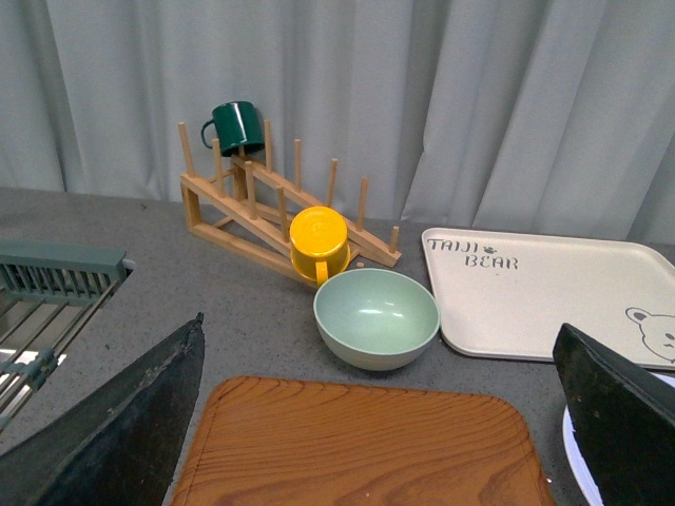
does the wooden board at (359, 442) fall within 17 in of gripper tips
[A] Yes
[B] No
[A]
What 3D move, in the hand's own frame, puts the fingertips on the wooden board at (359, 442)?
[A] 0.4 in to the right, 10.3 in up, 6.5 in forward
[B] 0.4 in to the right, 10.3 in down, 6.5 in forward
[B]
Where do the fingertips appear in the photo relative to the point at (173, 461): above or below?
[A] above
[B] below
[A]
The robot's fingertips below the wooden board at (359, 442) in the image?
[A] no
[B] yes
[A]
